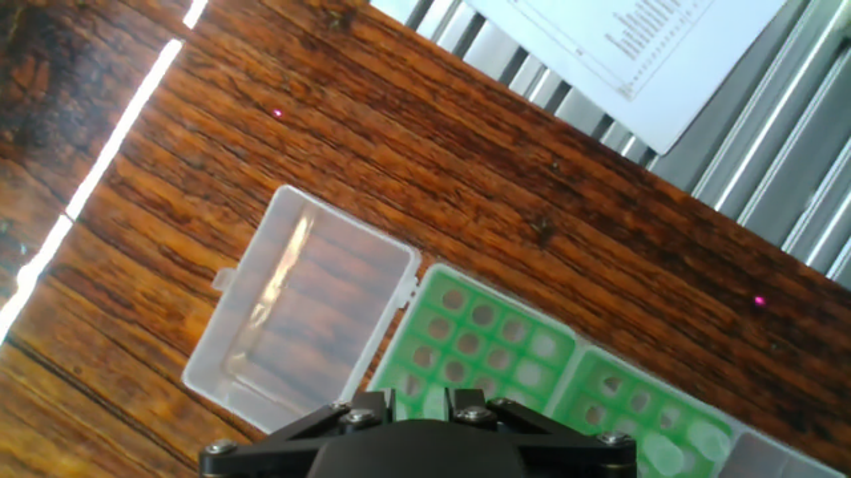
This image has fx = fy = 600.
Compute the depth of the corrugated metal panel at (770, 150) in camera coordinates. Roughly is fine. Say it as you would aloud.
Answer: four hundred forty-six millimetres
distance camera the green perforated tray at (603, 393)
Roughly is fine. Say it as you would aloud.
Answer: three hundred eleven millimetres
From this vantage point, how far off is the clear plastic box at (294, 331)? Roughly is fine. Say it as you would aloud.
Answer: four hundred forty-three millimetres
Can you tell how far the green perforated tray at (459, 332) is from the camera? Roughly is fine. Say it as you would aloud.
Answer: three hundred twelve millimetres
